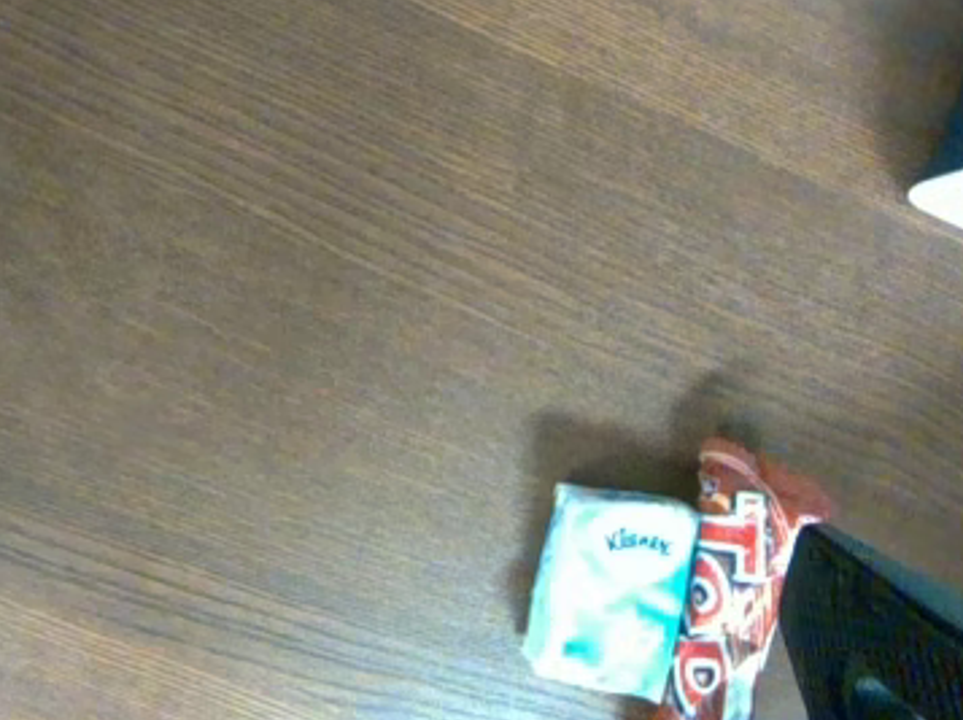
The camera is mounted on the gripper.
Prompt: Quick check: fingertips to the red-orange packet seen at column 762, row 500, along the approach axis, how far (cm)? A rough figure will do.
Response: 19 centimetres.

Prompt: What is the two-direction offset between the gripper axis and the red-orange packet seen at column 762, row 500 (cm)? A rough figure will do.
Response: Right: 15 centimetres; down: 15 centimetres.

